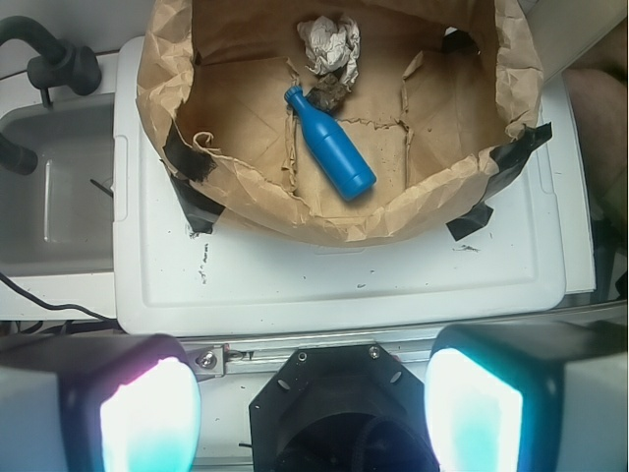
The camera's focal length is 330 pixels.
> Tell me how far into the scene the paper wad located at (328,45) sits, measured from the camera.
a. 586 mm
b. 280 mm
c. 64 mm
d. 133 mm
b. 280 mm
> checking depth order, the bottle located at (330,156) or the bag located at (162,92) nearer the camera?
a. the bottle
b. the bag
b. the bag
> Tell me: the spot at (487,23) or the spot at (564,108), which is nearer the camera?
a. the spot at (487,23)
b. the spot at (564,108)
a. the spot at (487,23)
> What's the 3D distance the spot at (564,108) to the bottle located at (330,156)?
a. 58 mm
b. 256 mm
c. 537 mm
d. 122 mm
b. 256 mm
